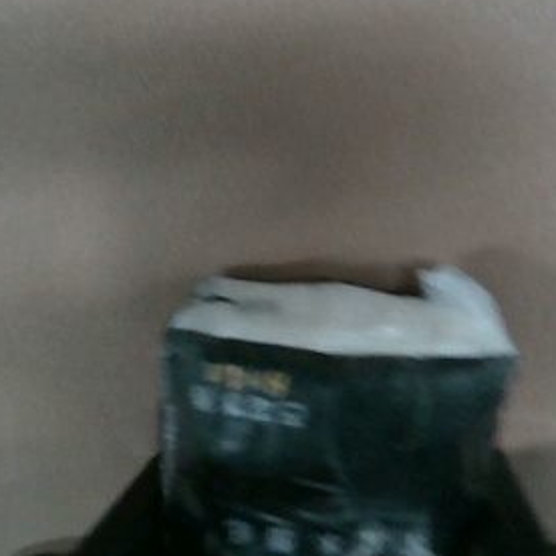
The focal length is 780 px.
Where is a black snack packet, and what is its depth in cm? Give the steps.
Position in the image: (331, 409)
Endpoints: (164, 475), (484, 475)
Size in the image = 484 - 164 = 320 px
True size: about 5.1 cm
Distance from the camera = focal length * true size / size in the image = 780 * 5.1 / 320 = 12.4 cm
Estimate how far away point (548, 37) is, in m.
0.127
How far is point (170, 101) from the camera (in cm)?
13.0
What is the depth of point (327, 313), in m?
0.126
